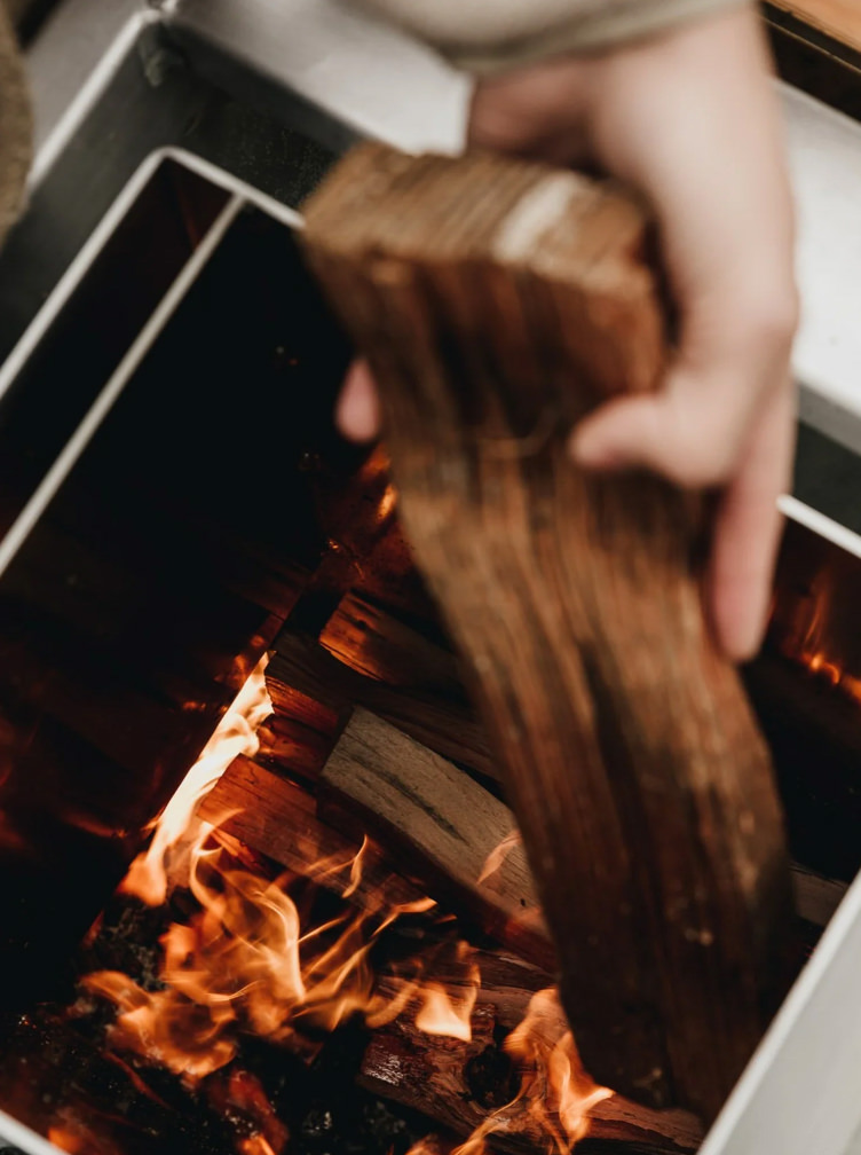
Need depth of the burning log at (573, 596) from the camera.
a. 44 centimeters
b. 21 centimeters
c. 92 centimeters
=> a
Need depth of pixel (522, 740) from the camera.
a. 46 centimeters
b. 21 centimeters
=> a
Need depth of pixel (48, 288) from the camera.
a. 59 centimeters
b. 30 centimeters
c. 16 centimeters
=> a
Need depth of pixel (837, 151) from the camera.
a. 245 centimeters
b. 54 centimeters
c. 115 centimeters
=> b
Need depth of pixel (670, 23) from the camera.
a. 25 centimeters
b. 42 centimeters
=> b
